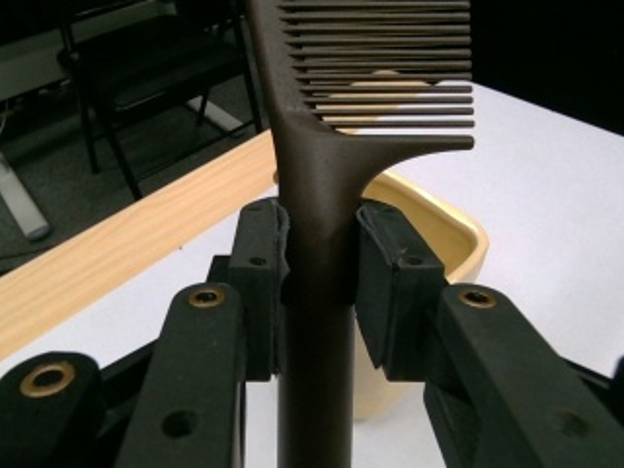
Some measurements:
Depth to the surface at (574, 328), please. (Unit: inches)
about 11.4 in
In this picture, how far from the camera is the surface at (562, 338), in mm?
about 284 mm
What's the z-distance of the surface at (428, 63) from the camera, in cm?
about 10.5 cm
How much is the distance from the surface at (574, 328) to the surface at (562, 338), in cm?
about 1.3 cm
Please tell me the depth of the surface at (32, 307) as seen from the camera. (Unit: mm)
about 319 mm
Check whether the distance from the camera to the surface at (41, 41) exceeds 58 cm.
yes
